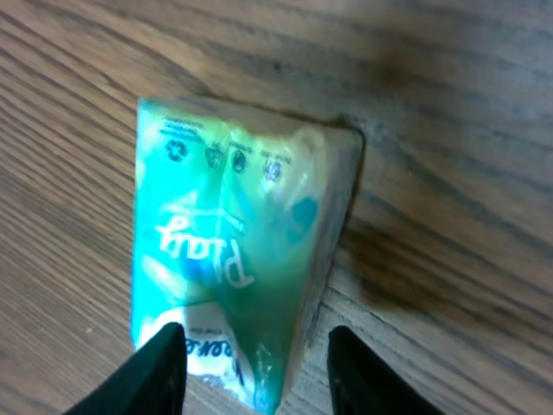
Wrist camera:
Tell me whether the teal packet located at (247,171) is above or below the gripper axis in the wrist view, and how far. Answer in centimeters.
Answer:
Up: 4.6 centimeters
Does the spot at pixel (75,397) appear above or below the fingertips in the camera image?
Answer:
Below
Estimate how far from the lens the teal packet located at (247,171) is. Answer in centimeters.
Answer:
Roughly 7.7 centimeters
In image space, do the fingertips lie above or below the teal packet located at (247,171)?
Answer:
Below
